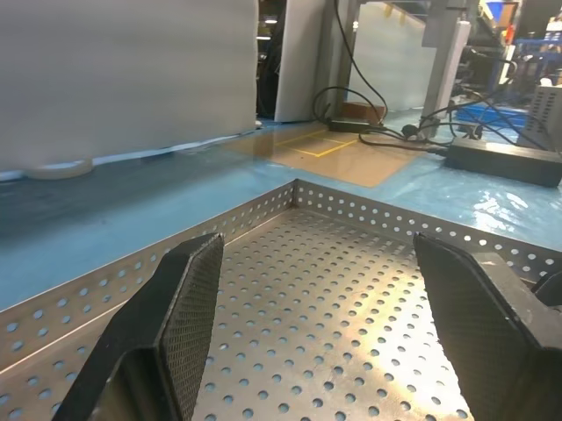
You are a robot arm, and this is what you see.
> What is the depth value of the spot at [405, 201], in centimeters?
51.2 centimeters
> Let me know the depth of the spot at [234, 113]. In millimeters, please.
771 millimeters
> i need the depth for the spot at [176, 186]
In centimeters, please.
50.2 centimeters
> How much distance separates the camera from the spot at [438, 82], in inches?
32.5 inches
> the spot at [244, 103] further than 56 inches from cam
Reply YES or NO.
NO
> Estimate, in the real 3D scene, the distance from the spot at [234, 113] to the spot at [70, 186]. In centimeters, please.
39.9 centimeters
